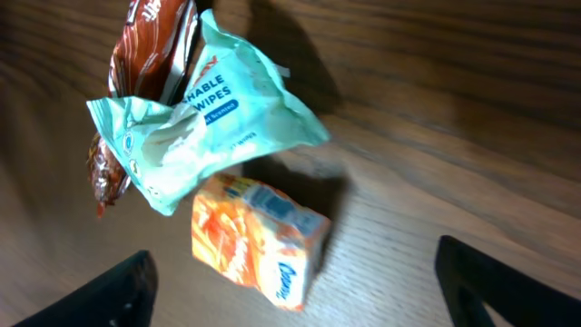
Query: Camera distance of the point at (x=396, y=252)? Answer in centimeters.
Result: 15.3cm.
Query: I'd like the distance from the camera to the point at (x=413, y=90). Answer in centimeters.
Result: 13.8cm.
Query: distance from camera to the point at (x=187, y=58)? Answer in centimeters.
Result: 18.1cm.
Query: How far away does the point at (x=97, y=34) sit from the point where this was shot? Answer in centimeters.
Result: 21.2cm.
Query: Taking depth into account, what's the distance between the point at (x=396, y=252) and the point at (x=413, y=90)? Answer in centimeters.
Result: 8.3cm.
Query: I'd like the distance from the camera to the point at (x=441, y=164). Answer in centimeters.
Result: 13.8cm.
Query: Compute the depth of the point at (x=428, y=65) in camera coordinates. Answer in centimeters.
Result: 13.4cm.
